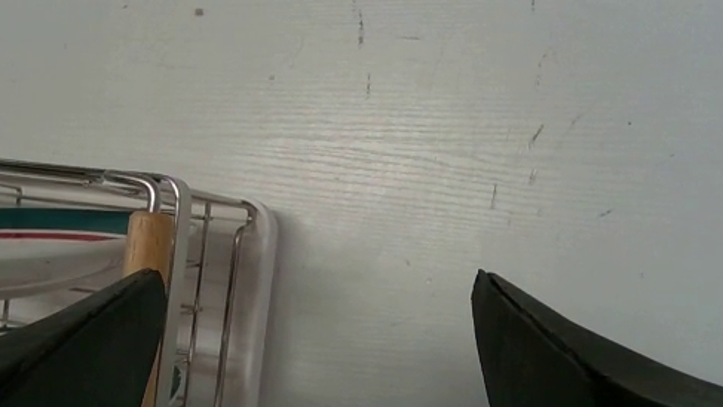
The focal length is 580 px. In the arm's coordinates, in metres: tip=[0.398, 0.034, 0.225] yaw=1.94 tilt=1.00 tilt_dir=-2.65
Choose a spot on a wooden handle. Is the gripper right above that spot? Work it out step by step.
Wooden handle: at (149, 229)
Going straight down, the gripper lands at: (399, 280)
Gap right in the picture ≈ -0.064 m
Gap up in the picture ≈ 0.017 m
Picture right, in the arm's axes = (cos(yaw), sin(yaw)) = (cos(1.94), sin(1.94)) = (-0.361, 0.933)
Picture up, in the arm's axes = (-sin(yaw), cos(yaw)) = (-0.933, -0.361)
Move = gap right × picture right + gap up × picture up = -0.064 × (-0.361, 0.933) + 0.017 × (-0.933, -0.361) = (0.007, -0.066) m
New position = tip + move = (0.398, 0.034) + (0.007, -0.066) = (0.405, -0.032) m
Length of the move = √(0.007² + (-0.066)²) = 0.066 m
Lined up (within 0.02 m)? 0.066 ≥ 0.02, so no
